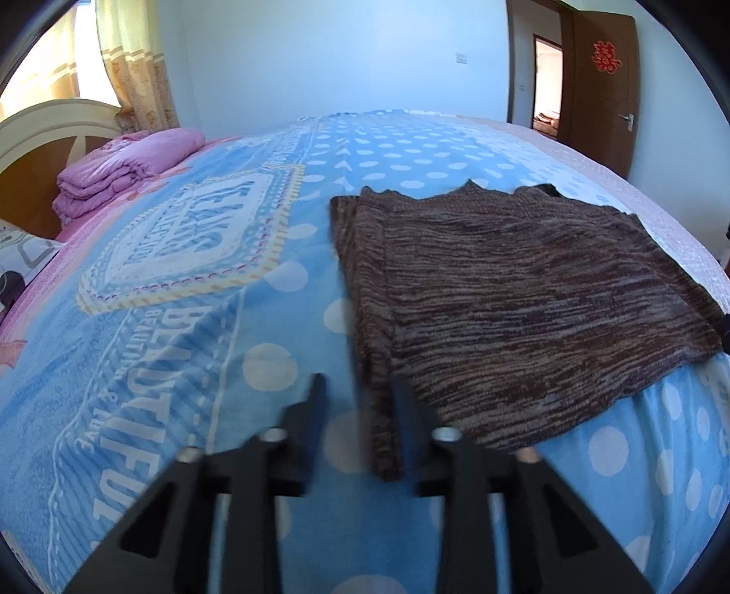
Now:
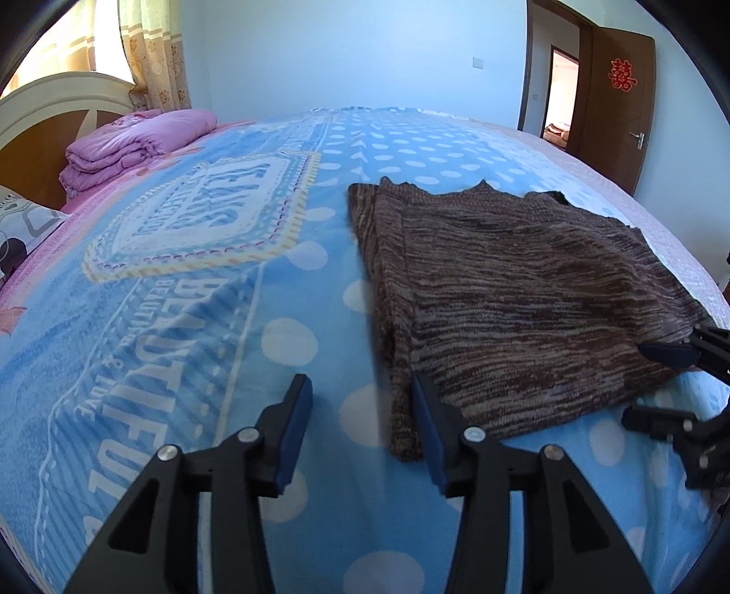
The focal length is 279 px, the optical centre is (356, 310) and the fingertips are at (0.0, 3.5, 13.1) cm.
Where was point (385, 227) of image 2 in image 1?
[365, 240]
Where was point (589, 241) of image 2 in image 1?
[582, 232]
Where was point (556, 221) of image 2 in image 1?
[547, 216]
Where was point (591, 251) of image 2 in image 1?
[583, 242]
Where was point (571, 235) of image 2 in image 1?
[563, 228]
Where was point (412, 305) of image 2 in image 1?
[391, 324]
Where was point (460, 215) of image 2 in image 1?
[444, 219]
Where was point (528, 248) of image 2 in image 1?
[517, 247]
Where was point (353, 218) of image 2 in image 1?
[334, 232]
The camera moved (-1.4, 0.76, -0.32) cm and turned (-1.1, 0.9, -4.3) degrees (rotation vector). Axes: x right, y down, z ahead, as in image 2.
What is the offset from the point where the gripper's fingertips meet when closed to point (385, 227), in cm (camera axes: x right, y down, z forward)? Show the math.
In image 1: (365, 240)
Lens distortion: small
Without the rotation = (365, 240) rotated by (1.1, -0.9, 4.3) degrees = (366, 235)
Disparity in x = 366 - 385 = -19 px
Pixels from centre = 366 - 356 = 10 px
Depth = (focal length * move right - pixels from centre * move ahead) / disparity = (279 * (-1.4) - 10 * (-0.32)) / (-19) = (-390.6 - (-3.2)) / (-19) = -387.4 / (-19) = 20.4 cm
Right of the camera: about 2.2 cm
Down from the camera: about -6.3 cm
Offset = (right, down, depth) - fingertips = (2.2, -6.3, 20.4) - (0.0, 3.5, 13.1) = (2.2, -9.8, 7.3) cm
Is that point where the fingertips would close? no
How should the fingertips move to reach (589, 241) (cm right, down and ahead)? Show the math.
In image 1: (582, 232)
Lens distortion: too large to triangulate
Estimated depth: about 20.0 cm
Right of the camera: about 23.3 cm
Down from the camera: about -7.0 cm
Offset = (right, down, depth) - fingertips = (23.3, -7.0, 20.0) - (0.0, 3.5, 13.1) = (23.3, -10.5, 6.9) cm
Is that point where the fingertips would close? no
